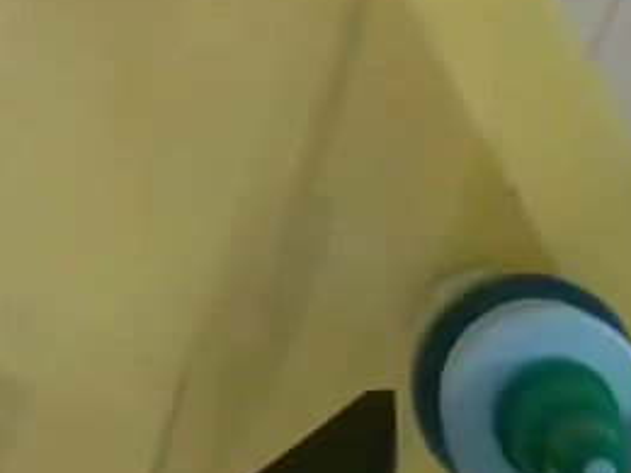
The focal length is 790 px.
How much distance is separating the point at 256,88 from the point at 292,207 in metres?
0.03

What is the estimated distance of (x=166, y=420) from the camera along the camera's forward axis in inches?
7.73

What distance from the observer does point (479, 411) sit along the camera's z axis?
9.5 cm

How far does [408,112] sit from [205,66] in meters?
0.05

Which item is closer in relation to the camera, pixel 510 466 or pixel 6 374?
pixel 510 466

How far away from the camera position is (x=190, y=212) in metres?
0.20

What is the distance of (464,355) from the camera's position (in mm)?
97

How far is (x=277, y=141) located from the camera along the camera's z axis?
0.638 ft

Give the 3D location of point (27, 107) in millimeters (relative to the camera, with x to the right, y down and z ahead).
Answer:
(-65, -29, 200)

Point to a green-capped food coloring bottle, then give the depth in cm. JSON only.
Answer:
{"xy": [532, 420], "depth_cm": 8.9}

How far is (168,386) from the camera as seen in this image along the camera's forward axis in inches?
7.73

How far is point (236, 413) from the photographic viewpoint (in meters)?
0.20

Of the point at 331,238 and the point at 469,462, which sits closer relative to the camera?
the point at 469,462

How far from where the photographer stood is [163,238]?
197mm

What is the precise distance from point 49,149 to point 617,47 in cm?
13.7

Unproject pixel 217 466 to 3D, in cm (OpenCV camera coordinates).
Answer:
(-2.3, 5.6, 19.5)

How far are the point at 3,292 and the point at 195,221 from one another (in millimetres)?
47
